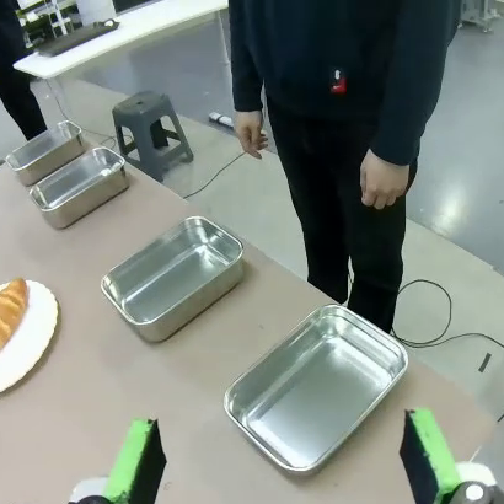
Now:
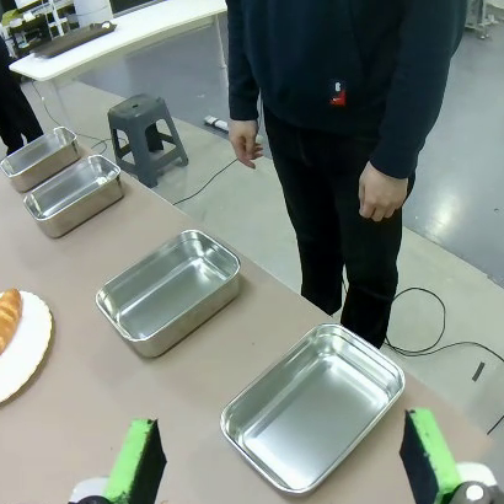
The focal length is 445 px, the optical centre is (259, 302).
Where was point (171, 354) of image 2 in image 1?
[176, 338]
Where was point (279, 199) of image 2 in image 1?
[285, 191]
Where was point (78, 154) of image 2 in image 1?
[82, 147]
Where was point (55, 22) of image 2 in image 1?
[59, 22]
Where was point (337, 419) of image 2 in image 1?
[340, 400]
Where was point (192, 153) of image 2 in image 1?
[197, 149]
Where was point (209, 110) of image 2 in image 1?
[213, 106]
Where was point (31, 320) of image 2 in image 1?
[37, 308]
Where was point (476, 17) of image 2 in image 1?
[478, 11]
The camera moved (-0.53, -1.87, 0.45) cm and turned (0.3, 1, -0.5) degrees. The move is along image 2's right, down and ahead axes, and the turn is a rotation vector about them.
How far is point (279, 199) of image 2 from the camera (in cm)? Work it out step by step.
Match in image 1: (285, 191)
Lens distortion: small
Without the rotation = (285, 191) rotated by (-0.3, -1, 0.5) degrees = (278, 194)
Parallax in y = 194 − 199 = -5 px, too small to triangulate
Depth ≈ 217.6 cm
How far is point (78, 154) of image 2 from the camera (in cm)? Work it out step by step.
Match in image 1: (82, 147)
Lens distortion: too large to triangulate
Depth ≈ 93.4 cm
